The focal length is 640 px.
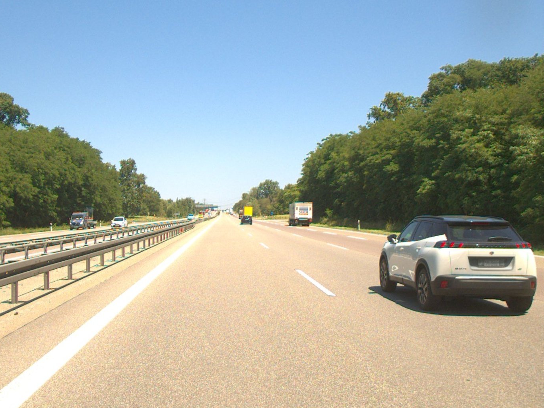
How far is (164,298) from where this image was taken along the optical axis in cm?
1165

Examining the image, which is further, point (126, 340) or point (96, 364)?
point (126, 340)

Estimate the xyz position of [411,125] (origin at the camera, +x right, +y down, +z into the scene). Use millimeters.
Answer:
(15252, -8140, 71400)

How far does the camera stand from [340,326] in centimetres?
901

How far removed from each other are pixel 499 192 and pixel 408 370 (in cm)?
4912

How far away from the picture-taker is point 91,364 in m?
6.58

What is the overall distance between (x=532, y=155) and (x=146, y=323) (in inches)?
1316

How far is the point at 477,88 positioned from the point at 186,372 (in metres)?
62.5

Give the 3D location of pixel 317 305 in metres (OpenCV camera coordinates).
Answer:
(0.79, 1.67, 11.11)

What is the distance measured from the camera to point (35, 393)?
5426mm

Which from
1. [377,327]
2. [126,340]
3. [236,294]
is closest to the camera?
[126,340]

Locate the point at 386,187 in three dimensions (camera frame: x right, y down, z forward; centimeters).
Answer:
(1310, -181, 7422)

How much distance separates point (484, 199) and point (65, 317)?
168 ft

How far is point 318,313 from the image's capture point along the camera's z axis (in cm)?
1010

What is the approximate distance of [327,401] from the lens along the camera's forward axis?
17.7 ft

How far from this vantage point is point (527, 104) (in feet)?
151

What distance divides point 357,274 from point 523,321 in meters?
7.56

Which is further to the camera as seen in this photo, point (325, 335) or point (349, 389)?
point (325, 335)

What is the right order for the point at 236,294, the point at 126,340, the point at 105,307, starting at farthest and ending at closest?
the point at 236,294 > the point at 105,307 > the point at 126,340

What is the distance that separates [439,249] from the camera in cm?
1036

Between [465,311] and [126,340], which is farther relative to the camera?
[465,311]

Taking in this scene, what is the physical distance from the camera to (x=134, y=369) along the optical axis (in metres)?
6.38

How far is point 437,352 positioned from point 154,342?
332 centimetres
